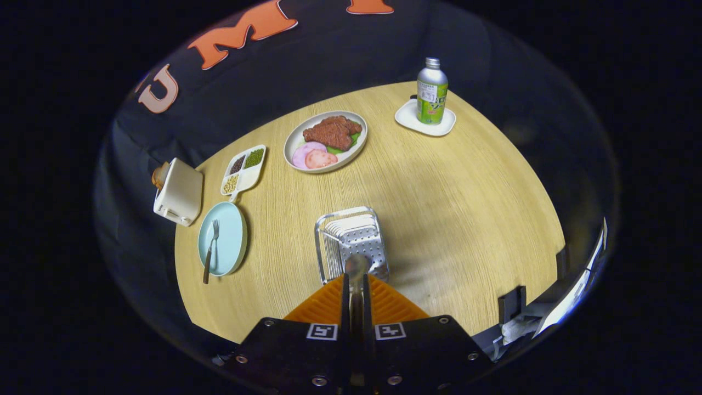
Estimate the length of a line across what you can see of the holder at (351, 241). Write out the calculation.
Physical size ≈ 11.5 cm
Opposite edges: (316, 253), (383, 242)
Size in pixels = √((383 - 316)² + (253 - 242)²) = 68 px
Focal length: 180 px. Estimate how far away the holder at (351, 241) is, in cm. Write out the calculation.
Depth = focal length · physical size / size in pixels = 180 · 11.5 / 68 = 30.4 cm
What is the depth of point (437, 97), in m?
0.281
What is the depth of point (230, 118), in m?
0.536
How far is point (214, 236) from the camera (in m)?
0.375
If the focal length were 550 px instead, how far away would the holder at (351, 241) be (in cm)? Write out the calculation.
Depth = focal length · physical size / size in pixels = 550 · 11.5 / 68 = 93.0 cm
